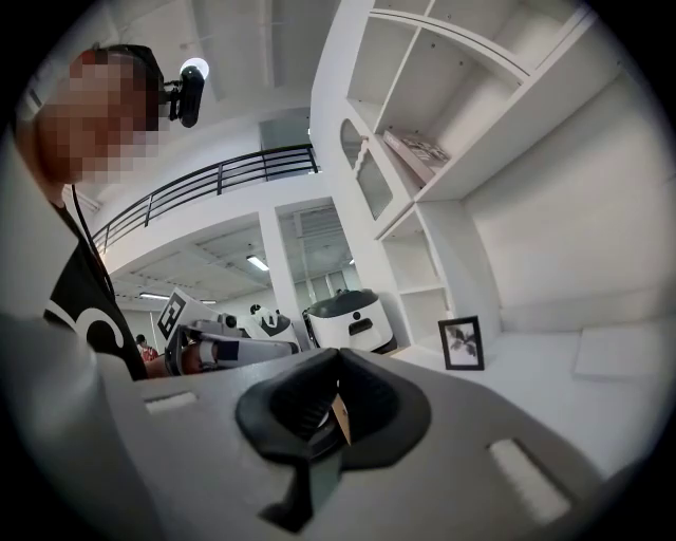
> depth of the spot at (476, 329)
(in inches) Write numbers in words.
thirteen inches
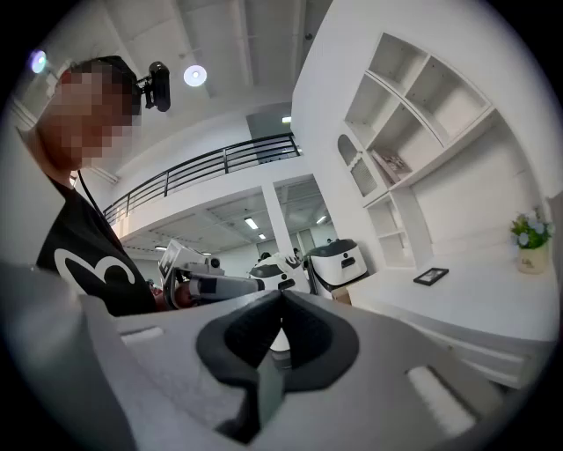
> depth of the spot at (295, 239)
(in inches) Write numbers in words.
two hundred four inches
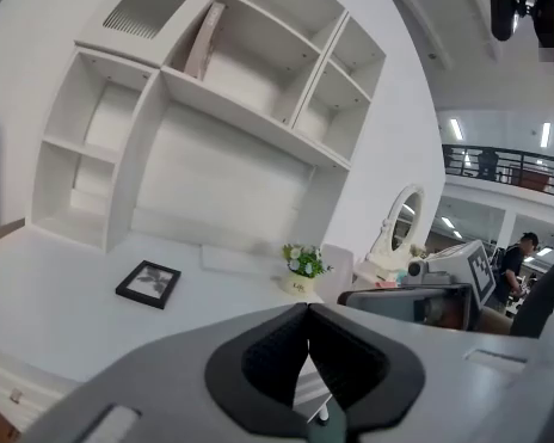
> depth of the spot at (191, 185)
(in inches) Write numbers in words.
twenty-eight inches
